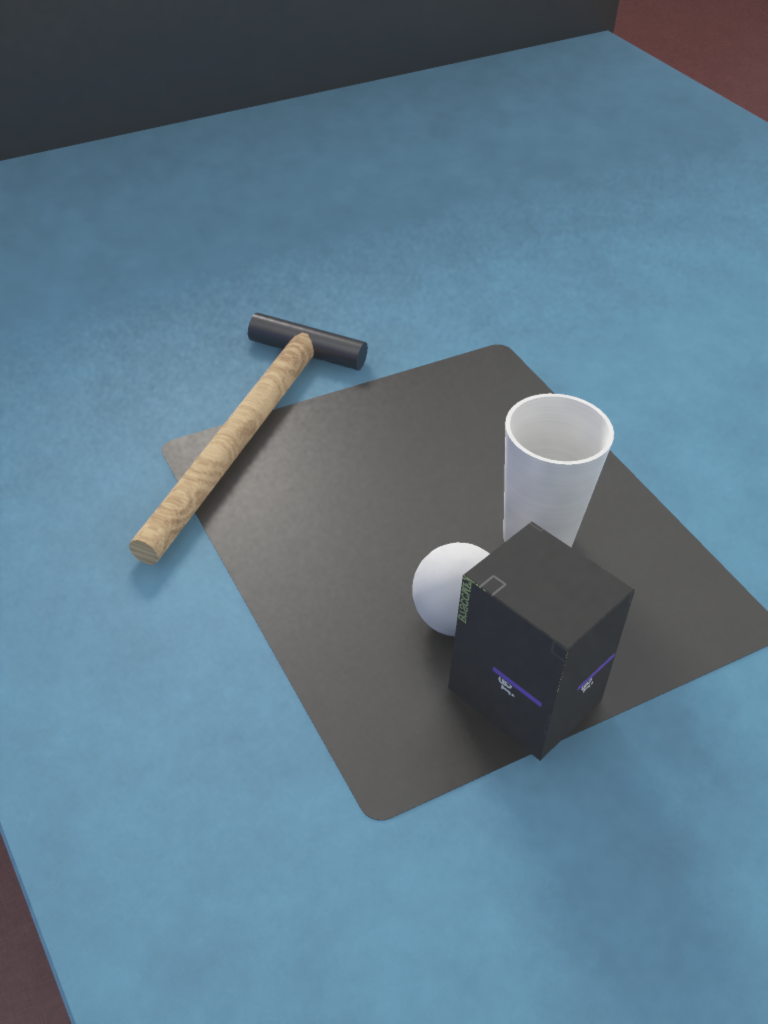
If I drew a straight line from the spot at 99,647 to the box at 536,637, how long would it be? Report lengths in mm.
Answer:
Approximately 317 millimeters.
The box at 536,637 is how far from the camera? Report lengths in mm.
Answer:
It's roughly 652 millimeters from the lens.
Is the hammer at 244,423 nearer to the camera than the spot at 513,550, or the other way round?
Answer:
The spot at 513,550, it seems.
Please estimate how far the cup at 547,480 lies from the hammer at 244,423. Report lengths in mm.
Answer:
About 277 millimeters apart.
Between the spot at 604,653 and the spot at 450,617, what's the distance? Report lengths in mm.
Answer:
Roughly 111 millimeters.
